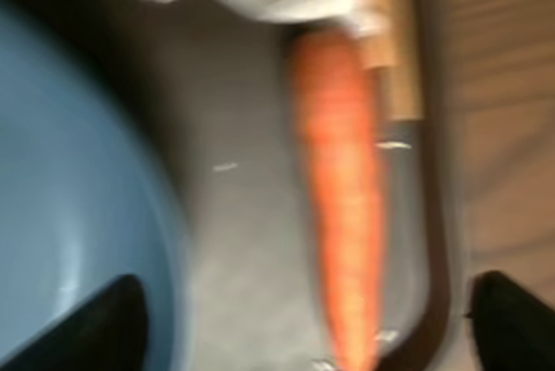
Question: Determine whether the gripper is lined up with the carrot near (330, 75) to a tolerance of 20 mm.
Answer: yes

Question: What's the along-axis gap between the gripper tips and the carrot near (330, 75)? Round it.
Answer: Something like 9 cm.

